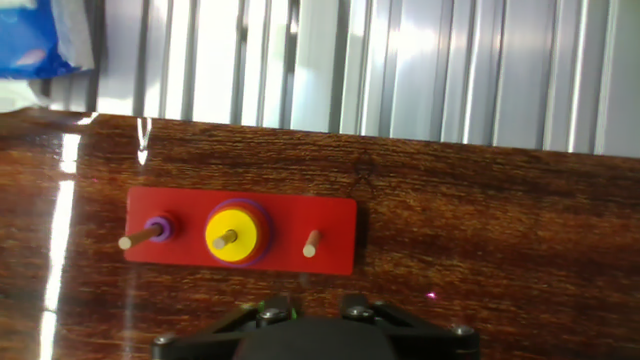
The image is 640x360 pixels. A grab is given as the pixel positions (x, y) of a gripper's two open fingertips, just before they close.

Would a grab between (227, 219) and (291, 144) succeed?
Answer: No

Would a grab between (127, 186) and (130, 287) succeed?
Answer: No

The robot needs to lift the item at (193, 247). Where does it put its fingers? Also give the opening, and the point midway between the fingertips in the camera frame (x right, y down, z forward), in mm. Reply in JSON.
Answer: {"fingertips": [[231, 282], [236, 184]], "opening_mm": 71, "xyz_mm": [-65, 42, 329]}

